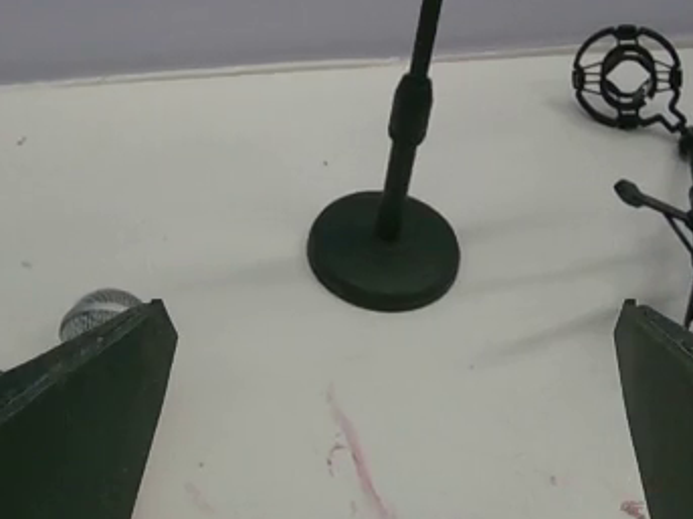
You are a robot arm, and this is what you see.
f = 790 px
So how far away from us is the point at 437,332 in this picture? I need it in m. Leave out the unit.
0.533
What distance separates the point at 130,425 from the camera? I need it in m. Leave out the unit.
0.136
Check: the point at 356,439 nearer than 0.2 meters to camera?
nope
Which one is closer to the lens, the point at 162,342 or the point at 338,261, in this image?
point at 162,342
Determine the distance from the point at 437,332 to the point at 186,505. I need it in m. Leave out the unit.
0.194
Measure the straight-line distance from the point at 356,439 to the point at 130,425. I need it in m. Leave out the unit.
0.346
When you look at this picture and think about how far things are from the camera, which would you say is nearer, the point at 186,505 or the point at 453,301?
point at 186,505
